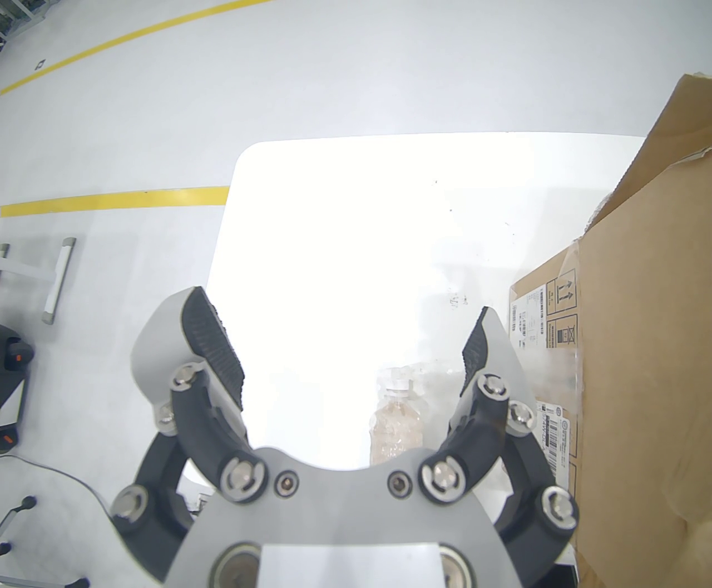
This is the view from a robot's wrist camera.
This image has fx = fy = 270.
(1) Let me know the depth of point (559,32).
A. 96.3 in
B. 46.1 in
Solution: B.
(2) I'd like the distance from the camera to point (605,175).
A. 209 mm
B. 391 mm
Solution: B.
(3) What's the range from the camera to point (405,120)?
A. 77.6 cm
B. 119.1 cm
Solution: B.
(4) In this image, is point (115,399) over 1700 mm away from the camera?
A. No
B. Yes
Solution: A.
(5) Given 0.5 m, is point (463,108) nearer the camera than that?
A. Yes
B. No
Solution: B.
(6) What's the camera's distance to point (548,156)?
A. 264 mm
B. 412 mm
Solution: B.
